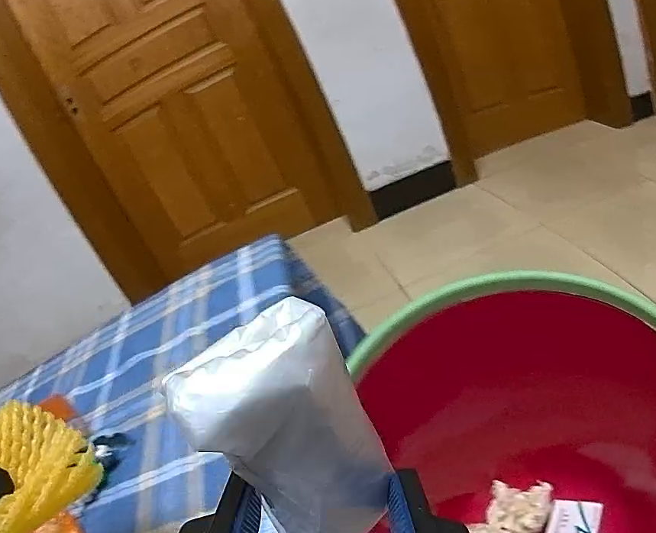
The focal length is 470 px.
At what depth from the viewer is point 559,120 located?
6.480ft

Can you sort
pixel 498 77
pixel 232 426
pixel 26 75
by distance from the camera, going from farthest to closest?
pixel 498 77, pixel 26 75, pixel 232 426

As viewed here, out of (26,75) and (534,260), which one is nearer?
(534,260)

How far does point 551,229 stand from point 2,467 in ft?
4.783

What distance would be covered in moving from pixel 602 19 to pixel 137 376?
2.167 meters

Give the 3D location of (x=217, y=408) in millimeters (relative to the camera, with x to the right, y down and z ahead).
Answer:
(-19, 24, 78)

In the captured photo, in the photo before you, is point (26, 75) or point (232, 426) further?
point (26, 75)

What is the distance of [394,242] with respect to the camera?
1.615m

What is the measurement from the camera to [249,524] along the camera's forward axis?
88 millimetres

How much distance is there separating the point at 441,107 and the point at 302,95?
1.671 ft

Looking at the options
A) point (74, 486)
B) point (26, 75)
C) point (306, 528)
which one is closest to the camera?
point (306, 528)

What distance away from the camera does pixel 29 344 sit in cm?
167.3

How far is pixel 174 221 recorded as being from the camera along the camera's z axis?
1.862 m

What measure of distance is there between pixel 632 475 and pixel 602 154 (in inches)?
67.27

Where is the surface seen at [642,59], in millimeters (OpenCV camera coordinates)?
(1424, -1050, 1689)

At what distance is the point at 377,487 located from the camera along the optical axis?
0.341ft

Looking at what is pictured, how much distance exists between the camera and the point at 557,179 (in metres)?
1.587

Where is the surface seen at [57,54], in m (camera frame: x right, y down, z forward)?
(-1.016, -0.873, 1.479)

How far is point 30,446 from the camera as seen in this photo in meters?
0.160

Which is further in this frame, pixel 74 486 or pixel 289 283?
pixel 289 283

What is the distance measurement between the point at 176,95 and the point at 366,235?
90.4 centimetres

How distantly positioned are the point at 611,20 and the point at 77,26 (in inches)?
83.75

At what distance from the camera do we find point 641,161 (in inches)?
59.13
